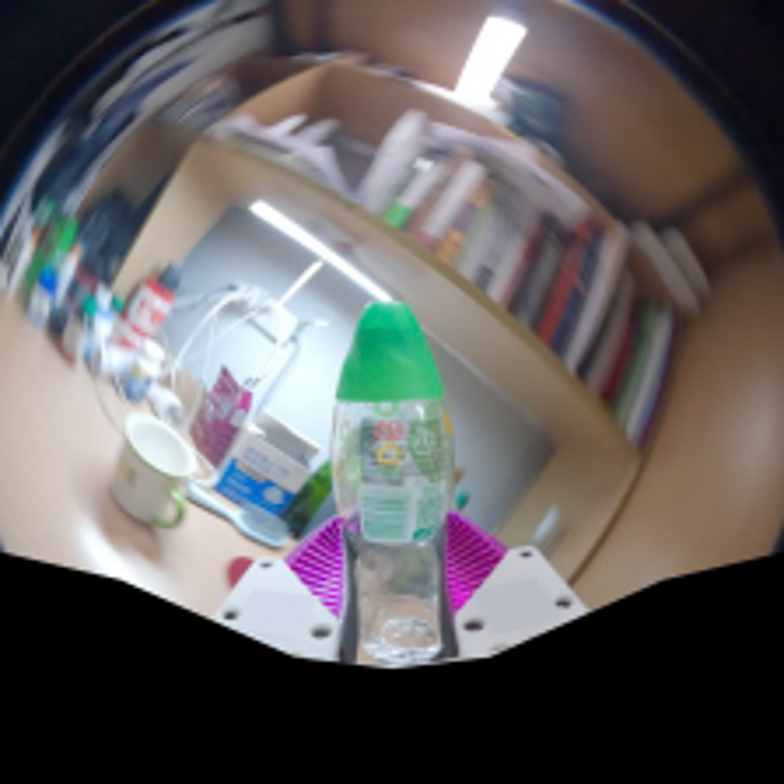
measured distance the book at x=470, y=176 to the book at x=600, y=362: 353 mm
